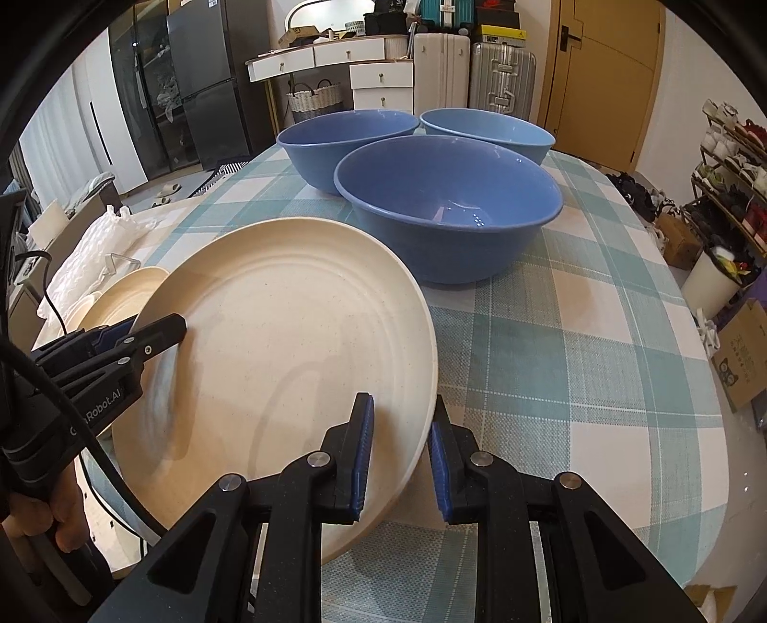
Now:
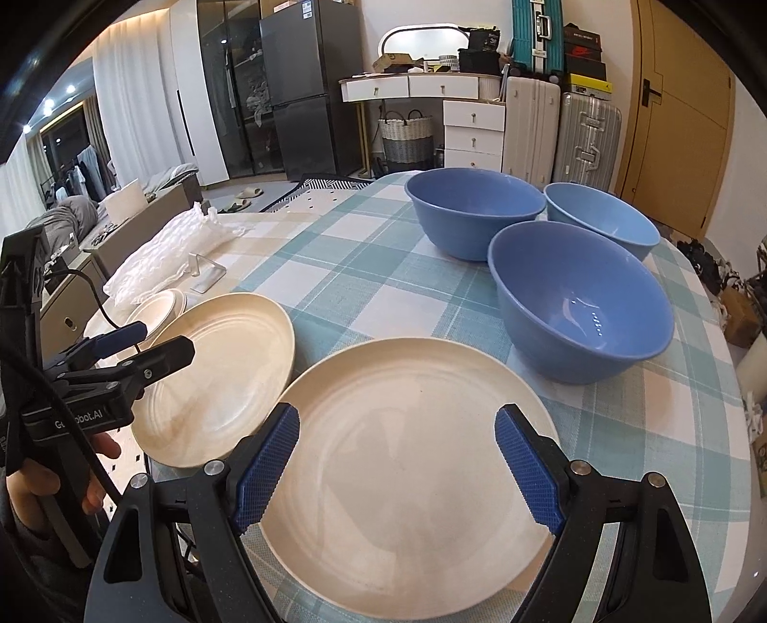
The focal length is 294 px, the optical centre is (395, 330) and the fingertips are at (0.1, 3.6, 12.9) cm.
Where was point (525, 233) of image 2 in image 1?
[385, 149]
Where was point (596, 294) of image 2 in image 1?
[474, 194]
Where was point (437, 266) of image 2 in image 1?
[317, 206]
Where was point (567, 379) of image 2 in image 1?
[449, 280]
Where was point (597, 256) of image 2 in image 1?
[469, 158]
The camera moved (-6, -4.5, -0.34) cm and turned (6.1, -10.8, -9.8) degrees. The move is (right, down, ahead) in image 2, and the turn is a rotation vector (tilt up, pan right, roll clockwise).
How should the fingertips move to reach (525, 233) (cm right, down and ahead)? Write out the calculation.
In image 1: (385, 149)
Lens distortion: too large to triangulate
Estimated depth ≈ 25.2 cm
Right of the camera ≈ 12.5 cm
Down from the camera ≈ -9.4 cm
From the fingertips = (right, down, depth) - fingertips = (12.5, -9.4, 25.2) - (0.1, 3.6, 12.9) = (12.4, -13.0, 12.3) cm
Would closing now pinch that exact spot? no
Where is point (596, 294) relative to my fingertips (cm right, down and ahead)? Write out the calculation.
In image 1: (474, 194)
Lens distortion: too large to triangulate
Estimated depth ≈ 25.1 cm
Right of the camera ≈ 20.8 cm
Down from the camera ≈ -3.8 cm
From the fingertips = (right, down, depth) - fingertips = (20.8, -3.8, 25.1) - (0.1, 3.6, 12.9) = (20.7, -7.4, 12.2) cm
Would closing now pinch that exact spot? no
